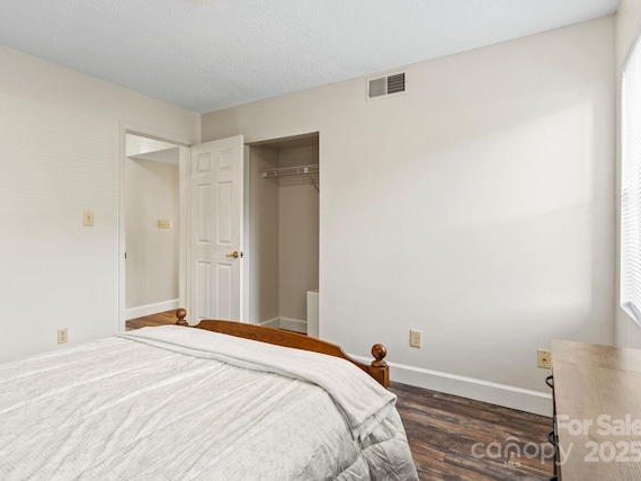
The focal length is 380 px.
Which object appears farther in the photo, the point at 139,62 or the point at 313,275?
the point at 313,275

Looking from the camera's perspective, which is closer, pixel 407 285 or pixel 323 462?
pixel 323 462

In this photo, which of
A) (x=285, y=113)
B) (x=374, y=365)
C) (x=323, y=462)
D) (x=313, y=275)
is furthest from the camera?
(x=313, y=275)

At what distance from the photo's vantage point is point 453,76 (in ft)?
8.97

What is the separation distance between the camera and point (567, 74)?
7.78 feet

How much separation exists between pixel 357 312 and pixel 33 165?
8.87 feet

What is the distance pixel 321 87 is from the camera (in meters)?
3.27

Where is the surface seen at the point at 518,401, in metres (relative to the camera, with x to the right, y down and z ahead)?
(1.29, 1.05, 2.51)

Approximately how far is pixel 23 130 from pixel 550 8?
3501 millimetres

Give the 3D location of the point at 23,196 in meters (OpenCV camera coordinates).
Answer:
(-2.14, -0.32, 2.67)

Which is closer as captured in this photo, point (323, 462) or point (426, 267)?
point (323, 462)

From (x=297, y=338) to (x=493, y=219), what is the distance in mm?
1609

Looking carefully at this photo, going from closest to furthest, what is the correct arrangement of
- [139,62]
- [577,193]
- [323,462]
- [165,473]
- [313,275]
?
[165,473] < [323,462] < [577,193] < [139,62] < [313,275]

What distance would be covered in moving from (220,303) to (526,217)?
274 cm

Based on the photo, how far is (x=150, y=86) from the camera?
3.25 metres

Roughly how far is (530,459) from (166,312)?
466 cm

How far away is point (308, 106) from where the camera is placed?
3.36 meters

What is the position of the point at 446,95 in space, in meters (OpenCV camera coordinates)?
(0.90, -1.04, 2.75)

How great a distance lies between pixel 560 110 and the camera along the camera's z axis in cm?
239

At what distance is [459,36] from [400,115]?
641 mm

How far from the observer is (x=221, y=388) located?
134cm

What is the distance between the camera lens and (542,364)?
2.46 m

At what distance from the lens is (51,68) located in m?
2.82
